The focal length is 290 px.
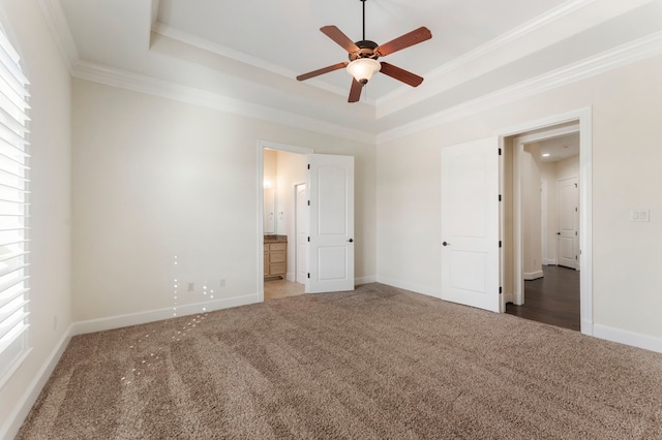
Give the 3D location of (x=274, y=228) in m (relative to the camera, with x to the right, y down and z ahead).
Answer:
(-1.35, 0.21, 6.85)

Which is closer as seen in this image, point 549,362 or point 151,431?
point 151,431

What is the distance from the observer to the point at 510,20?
284 cm

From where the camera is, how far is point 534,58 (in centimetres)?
301

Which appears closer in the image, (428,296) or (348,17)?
(348,17)

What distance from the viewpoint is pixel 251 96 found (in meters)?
3.97

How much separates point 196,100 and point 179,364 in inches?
126

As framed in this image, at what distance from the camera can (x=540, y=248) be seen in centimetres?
619

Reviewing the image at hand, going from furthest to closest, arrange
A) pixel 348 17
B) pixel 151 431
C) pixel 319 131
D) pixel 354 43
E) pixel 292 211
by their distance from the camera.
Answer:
1. pixel 292 211
2. pixel 319 131
3. pixel 348 17
4. pixel 354 43
5. pixel 151 431

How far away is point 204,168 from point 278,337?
2430 millimetres

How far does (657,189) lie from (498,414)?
271 centimetres

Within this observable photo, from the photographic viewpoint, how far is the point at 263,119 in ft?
14.4

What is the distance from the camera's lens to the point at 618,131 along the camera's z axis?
2928 millimetres

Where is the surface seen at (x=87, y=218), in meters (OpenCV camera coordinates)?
(-2.69, -0.02, 3.15)

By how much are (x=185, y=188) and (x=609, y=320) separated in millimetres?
5072

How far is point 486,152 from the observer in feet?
13.0

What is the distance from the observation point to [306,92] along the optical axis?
4051mm

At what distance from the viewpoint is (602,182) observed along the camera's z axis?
3.02 m

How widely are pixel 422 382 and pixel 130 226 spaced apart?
3.50 metres

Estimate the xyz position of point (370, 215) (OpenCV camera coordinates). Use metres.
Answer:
(0.79, -0.09, 5.64)

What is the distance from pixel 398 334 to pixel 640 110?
329 centimetres

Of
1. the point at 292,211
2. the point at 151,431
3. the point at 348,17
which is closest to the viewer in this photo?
the point at 151,431
